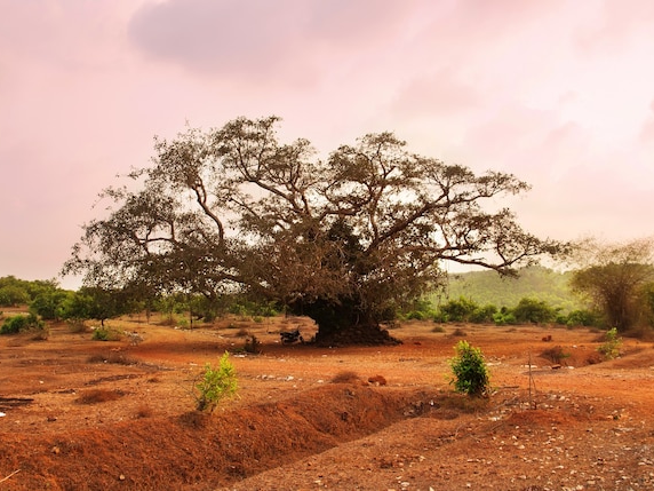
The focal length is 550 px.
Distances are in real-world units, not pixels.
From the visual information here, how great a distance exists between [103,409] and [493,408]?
6346 millimetres

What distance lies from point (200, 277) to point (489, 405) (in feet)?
41.3

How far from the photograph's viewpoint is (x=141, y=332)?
2711 centimetres

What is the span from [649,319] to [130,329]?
25.3 meters

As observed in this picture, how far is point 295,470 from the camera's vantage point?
7086 millimetres

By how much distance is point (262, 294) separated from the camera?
19.7 m

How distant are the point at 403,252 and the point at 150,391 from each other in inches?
513

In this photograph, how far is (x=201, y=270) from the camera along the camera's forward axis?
19647 millimetres

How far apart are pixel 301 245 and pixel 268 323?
18.2 m

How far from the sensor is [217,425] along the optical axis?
792cm

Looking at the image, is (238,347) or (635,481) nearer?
(635,481)

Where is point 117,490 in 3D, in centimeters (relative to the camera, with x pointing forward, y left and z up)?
(647, 245, -286)

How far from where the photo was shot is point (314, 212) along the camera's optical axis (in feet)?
73.6

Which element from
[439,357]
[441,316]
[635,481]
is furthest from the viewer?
[441,316]

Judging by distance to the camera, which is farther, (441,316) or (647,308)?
(441,316)

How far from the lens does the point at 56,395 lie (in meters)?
10.3

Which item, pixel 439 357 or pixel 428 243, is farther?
pixel 428 243

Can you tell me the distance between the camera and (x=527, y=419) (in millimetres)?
7984

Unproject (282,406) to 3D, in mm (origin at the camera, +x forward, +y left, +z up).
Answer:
(8842, 704, -2580)

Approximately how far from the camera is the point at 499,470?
634 cm

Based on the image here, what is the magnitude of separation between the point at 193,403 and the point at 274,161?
13.5m

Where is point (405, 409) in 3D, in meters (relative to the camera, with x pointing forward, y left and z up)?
(9.75, -1.39, -2.89)

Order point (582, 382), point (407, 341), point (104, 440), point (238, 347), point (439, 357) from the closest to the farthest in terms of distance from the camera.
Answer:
point (104, 440)
point (582, 382)
point (439, 357)
point (238, 347)
point (407, 341)
